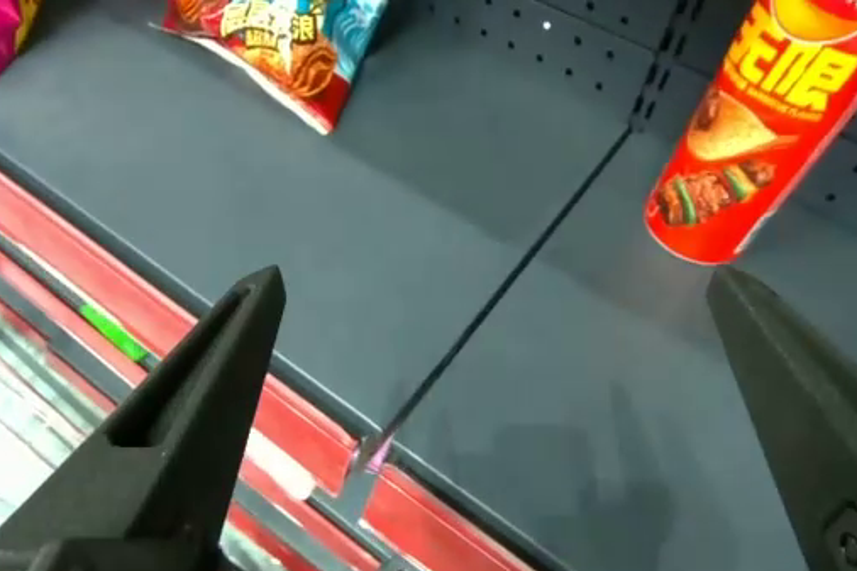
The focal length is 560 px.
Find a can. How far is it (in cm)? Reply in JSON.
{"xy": [815, 51], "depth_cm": 23.0}
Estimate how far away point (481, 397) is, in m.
0.275
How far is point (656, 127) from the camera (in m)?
0.400
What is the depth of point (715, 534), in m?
0.253
